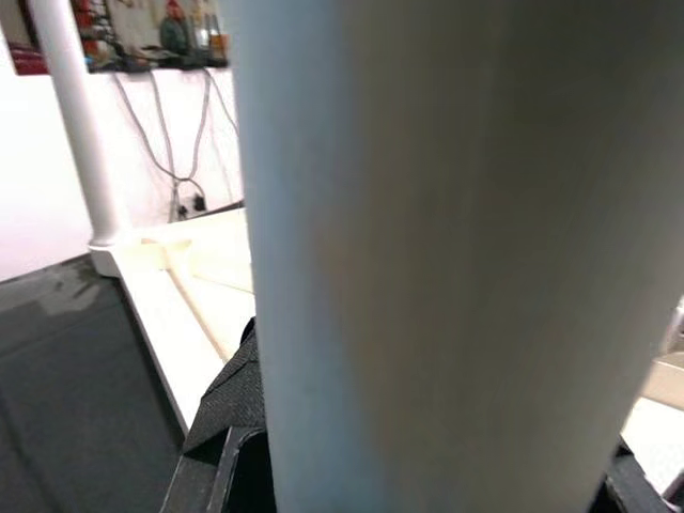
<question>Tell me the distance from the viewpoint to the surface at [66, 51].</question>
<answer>38.1 cm</answer>
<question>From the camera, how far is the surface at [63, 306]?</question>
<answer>36.2 cm</answer>
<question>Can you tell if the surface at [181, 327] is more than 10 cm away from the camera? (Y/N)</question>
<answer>Y</answer>
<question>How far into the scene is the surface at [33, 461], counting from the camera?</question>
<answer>24.4 cm</answer>
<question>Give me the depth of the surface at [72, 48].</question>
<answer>38.4 cm</answer>
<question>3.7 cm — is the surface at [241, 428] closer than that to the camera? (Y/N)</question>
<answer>N</answer>
